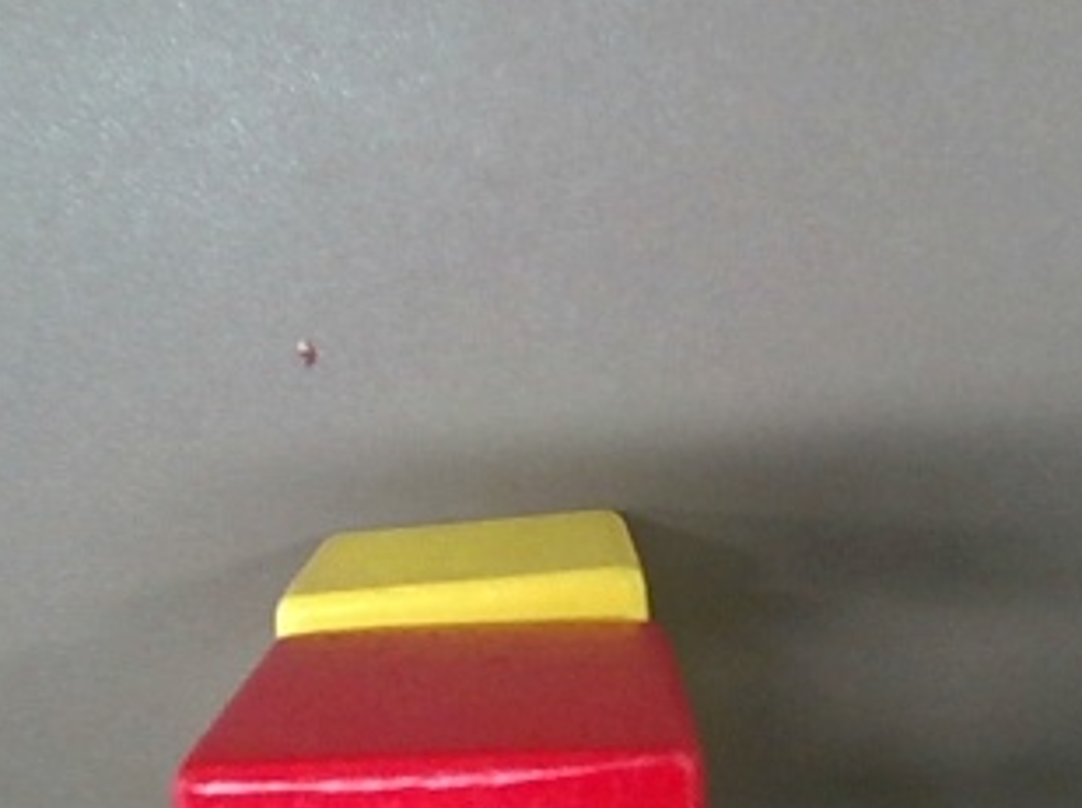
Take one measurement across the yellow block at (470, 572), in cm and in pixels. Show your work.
Physical size ≈ 4.8 cm
Edge pixels: (293, 580), (643, 566)
Size in pixels = √((643 − 293)² + (580 − 566)²) = 350 px
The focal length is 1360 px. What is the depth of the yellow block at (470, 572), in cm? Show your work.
Depth = focal length × physical size / size in pixels = 1360 × 4.8 / 350 = 18.7 cm
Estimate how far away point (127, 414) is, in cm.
21.4
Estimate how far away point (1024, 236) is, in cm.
21.2
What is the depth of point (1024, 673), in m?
0.226
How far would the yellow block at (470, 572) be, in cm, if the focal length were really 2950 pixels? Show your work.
Depth = focal length × physical size / size in pixels = 2950 × 4.8 / 350 = 40.5 cm
